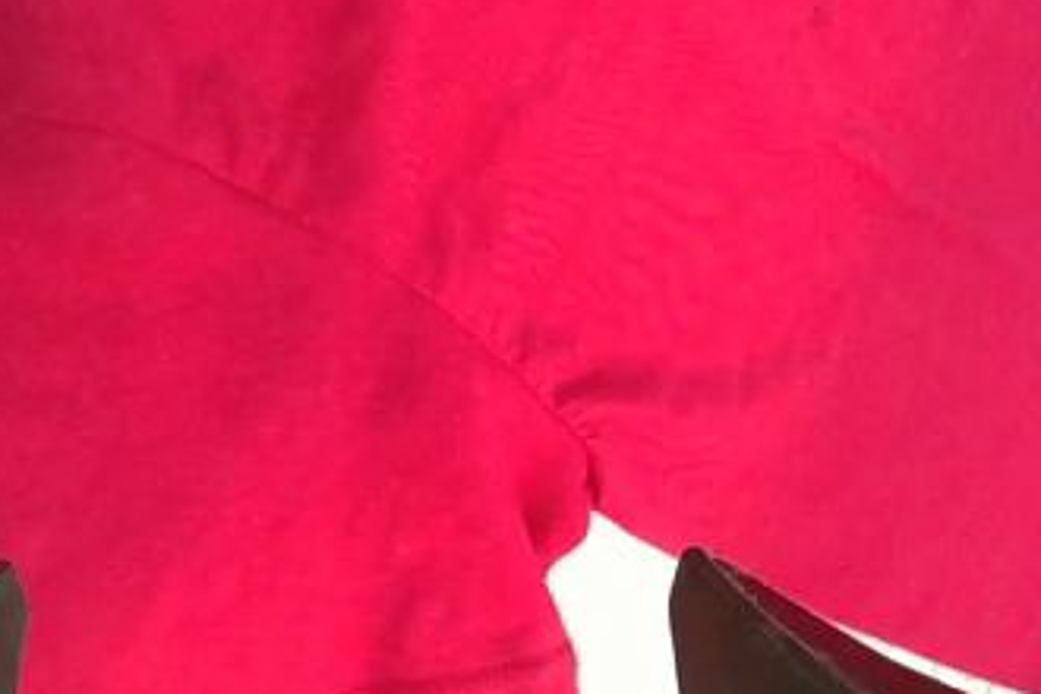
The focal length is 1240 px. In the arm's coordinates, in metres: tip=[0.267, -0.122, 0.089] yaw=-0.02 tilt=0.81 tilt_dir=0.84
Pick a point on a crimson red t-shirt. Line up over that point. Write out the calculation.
Crimson red t-shirt: pixel (253, 149)
Where the gripper would land: (79, 436)
Error right in the picture ~ 0.034 m
Error up in the picture ~ 0.047 m
Picture right, in the arm's axes = (cos(yaw), sin(yaw)) = (cos(-0.02), sin(-0.02)) = (1.000, -0.020)
Picture up, in the arm's axes = (-sin(yaw), cos(yaw)) = (0.020, 1.000)
Move = error right * picture right + error up * picture up = 0.034 * (1.000, -0.020) + 0.047 * (0.020, 1.000) = (0.035, 0.046) m
Target = tip + move = (0.267, -0.122) + (0.035, 0.046) = (0.302, -0.076) m
Distance to move = sqrt(0.035**2 + 0.046**2) = 0.058 m
Lined up before the move (within 0.02 m)? 0.058 >= 0.02, so no
